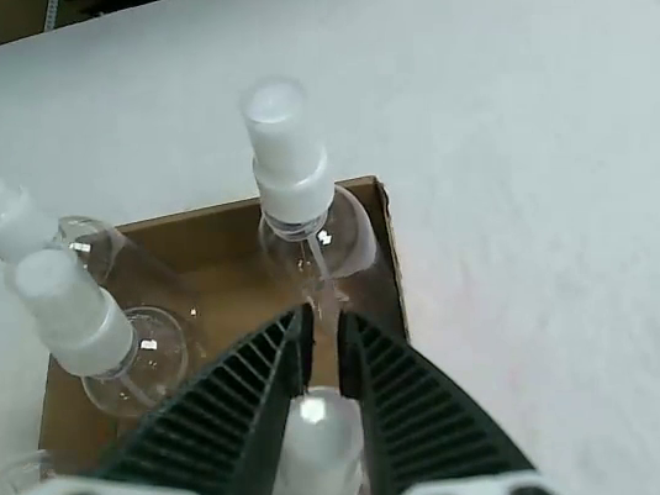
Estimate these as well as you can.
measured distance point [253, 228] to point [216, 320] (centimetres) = 5.7
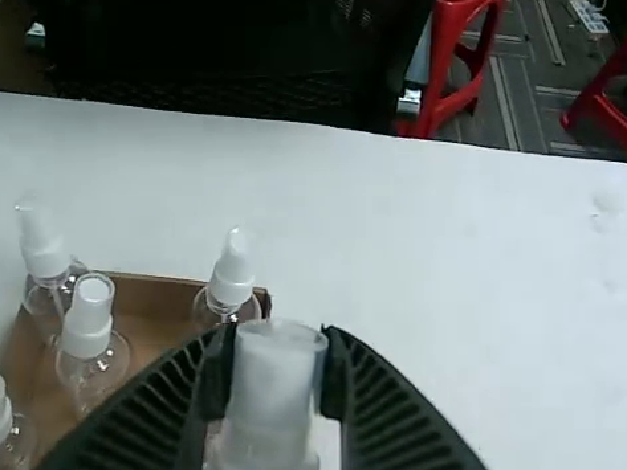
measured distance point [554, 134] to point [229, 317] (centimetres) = 168.6
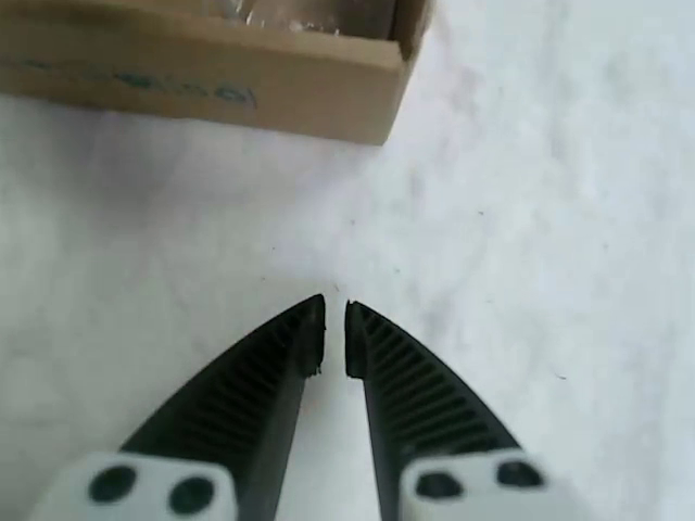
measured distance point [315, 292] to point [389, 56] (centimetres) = 7.3
